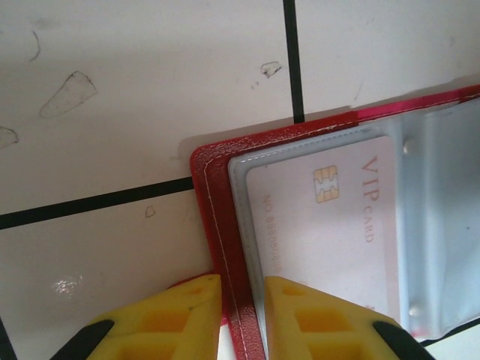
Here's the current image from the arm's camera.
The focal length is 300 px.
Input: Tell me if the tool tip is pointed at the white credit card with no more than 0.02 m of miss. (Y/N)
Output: N
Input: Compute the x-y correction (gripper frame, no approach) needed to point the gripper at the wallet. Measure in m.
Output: right: 0.04 m, then up: 0.02 m
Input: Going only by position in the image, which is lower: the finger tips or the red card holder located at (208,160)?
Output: the finger tips
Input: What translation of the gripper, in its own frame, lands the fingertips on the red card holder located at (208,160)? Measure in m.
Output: left: 0.01 m, then up: 0.04 m, then forward: 0.01 m
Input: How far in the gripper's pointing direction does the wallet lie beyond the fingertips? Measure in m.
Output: approx. 0.02 m
